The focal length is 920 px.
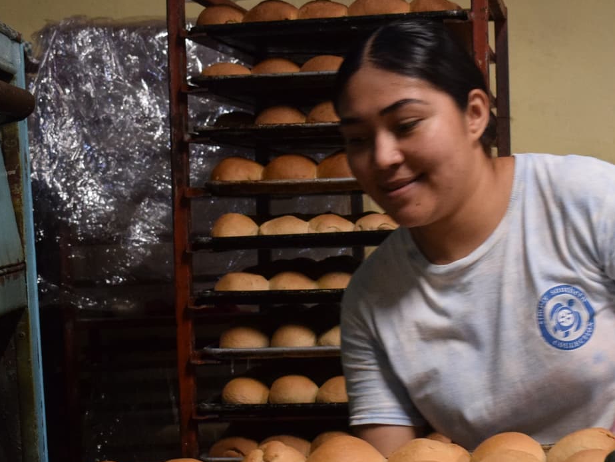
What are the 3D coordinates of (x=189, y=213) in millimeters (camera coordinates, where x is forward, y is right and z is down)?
(2691, -335, -50)

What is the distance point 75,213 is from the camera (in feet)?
10.7

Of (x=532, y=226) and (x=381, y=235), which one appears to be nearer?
(x=532, y=226)

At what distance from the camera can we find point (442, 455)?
4.66 feet

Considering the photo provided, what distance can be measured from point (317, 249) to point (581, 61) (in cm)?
116

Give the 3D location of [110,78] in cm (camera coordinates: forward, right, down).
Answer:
(332, -68, -53)

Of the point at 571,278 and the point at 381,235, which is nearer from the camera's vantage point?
the point at 571,278

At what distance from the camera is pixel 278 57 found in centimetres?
283

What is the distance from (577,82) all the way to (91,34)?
173cm

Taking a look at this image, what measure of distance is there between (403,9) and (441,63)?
3.44ft

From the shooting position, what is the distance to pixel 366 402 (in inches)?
69.7

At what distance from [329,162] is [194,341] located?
73cm

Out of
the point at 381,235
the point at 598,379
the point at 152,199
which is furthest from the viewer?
the point at 152,199

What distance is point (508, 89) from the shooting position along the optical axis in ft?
9.94

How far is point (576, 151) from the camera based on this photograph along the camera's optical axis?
3258mm

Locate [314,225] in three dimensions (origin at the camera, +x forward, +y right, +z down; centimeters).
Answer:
(263, 2, -2)

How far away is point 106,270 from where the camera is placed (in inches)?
128

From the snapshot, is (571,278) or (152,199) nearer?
(571,278)

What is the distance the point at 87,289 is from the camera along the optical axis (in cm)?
325

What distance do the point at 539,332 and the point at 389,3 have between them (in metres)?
1.33

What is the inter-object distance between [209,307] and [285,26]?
81 cm

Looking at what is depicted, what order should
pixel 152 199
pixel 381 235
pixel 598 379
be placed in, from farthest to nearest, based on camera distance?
pixel 152 199, pixel 381 235, pixel 598 379

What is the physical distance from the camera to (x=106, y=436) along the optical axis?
3243mm
